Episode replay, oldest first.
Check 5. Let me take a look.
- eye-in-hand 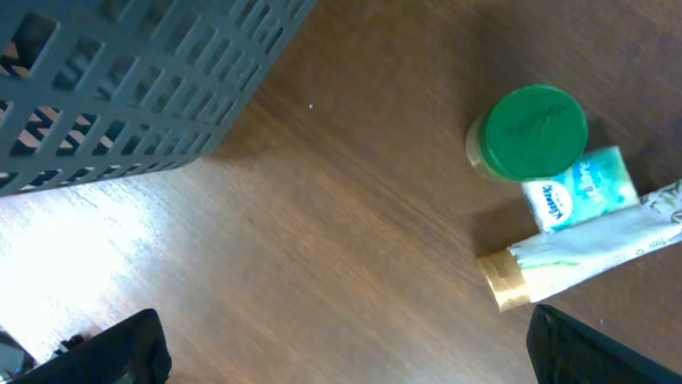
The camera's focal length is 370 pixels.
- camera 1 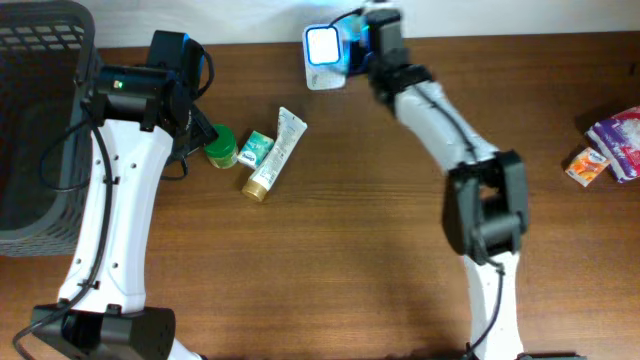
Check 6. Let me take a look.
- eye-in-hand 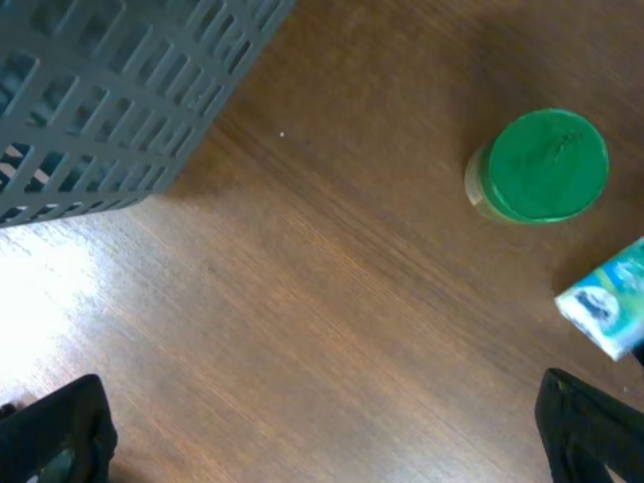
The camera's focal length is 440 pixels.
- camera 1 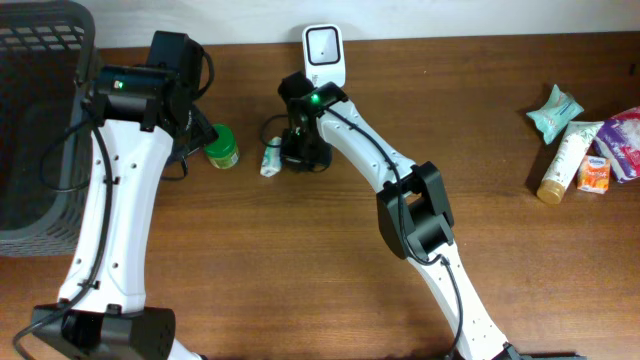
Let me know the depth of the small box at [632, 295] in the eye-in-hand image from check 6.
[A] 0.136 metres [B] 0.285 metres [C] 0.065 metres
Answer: [B] 0.285 metres
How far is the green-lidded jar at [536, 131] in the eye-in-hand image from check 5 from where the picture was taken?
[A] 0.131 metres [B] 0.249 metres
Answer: [B] 0.249 metres
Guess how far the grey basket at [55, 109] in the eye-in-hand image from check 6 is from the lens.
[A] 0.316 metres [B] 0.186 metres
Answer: [B] 0.186 metres
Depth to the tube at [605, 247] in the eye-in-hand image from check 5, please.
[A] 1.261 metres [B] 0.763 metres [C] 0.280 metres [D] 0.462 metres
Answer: [C] 0.280 metres
